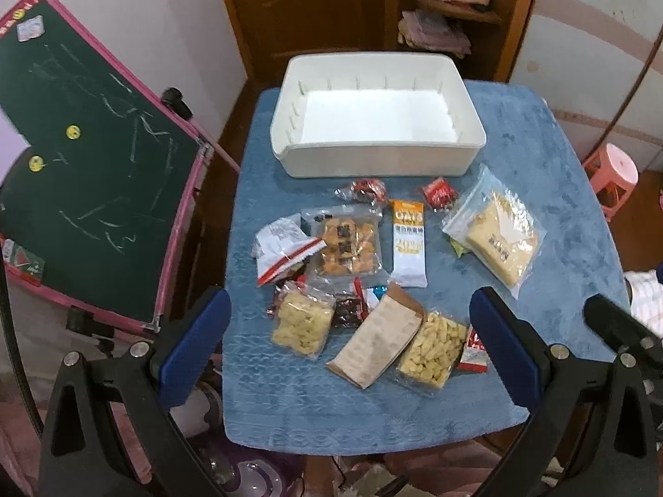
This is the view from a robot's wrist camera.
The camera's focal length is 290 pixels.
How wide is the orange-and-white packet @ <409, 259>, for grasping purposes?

4.2cm.

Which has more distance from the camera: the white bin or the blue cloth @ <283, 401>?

The white bin.

